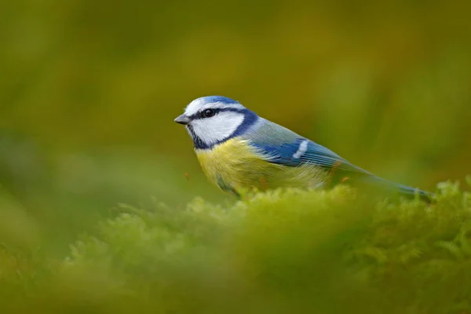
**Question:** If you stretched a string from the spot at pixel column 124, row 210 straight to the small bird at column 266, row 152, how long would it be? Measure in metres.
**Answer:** 0.150 metres

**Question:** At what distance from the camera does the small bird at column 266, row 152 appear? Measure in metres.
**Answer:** 0.358 metres

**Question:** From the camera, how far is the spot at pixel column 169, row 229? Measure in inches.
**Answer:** 7.7 inches

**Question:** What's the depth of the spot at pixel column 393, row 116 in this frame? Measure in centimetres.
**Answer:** 24.8 centimetres

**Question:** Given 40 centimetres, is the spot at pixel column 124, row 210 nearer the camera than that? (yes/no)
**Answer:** yes

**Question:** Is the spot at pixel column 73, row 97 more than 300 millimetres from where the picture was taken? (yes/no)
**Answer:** yes

